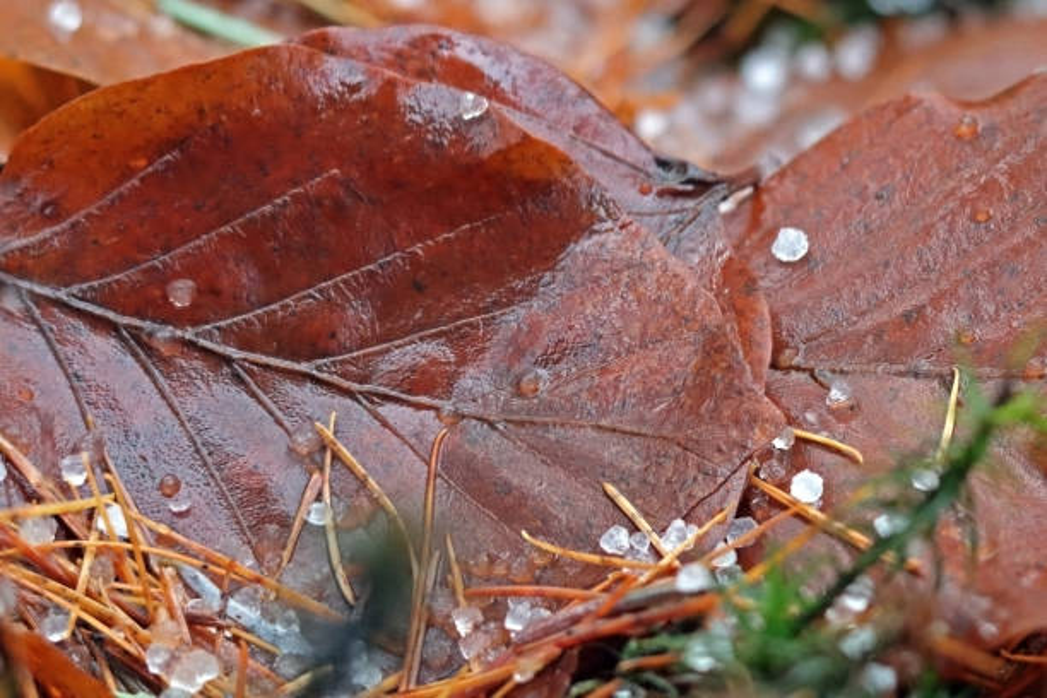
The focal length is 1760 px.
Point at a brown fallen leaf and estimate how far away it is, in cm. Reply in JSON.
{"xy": [585, 142], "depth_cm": 14.3}
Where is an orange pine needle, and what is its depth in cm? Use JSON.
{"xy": [421, 572], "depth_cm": 12.7}
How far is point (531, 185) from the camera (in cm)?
13.0
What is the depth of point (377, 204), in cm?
13.1
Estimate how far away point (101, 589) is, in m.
0.12
